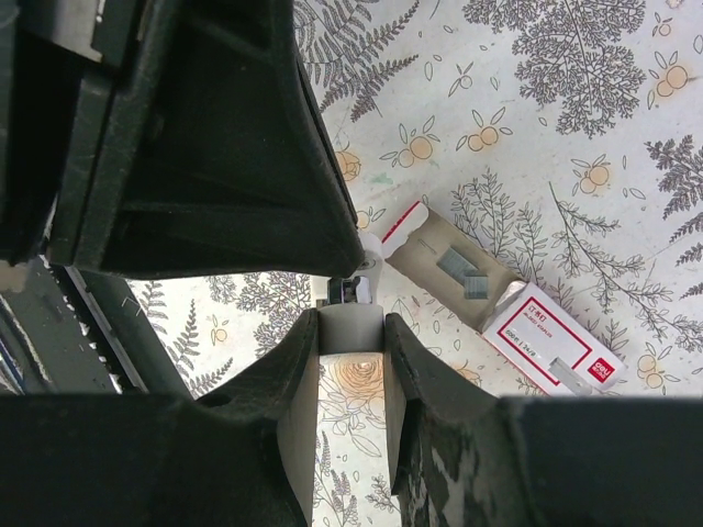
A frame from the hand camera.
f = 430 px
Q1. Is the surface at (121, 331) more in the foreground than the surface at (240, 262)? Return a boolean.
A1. false

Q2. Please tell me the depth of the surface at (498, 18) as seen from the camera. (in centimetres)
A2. 22.4 cm

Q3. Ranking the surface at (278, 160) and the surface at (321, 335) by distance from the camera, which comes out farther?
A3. the surface at (321, 335)

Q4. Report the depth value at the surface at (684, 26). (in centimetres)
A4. 21.3 cm

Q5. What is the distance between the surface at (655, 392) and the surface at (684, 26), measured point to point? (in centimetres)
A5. 18.9 cm

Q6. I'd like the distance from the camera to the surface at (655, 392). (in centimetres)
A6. 23.1 cm

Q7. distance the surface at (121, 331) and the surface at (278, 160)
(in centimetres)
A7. 23.1 cm

